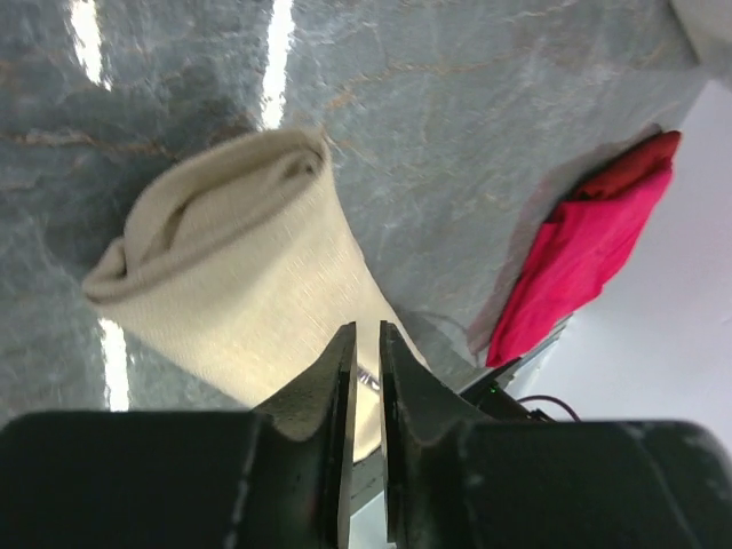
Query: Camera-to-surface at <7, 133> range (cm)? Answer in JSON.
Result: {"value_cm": 10.6}
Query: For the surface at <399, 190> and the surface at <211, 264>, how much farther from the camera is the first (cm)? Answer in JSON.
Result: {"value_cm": 10.6}
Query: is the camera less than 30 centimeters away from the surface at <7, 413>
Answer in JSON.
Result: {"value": true}
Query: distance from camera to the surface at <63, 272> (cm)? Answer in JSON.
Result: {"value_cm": 13.3}
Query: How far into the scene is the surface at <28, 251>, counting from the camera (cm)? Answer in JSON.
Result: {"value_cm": 12.3}
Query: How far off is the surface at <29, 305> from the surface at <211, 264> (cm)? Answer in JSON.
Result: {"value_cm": 5.9}
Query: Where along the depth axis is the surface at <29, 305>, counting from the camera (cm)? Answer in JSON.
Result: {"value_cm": 13.2}
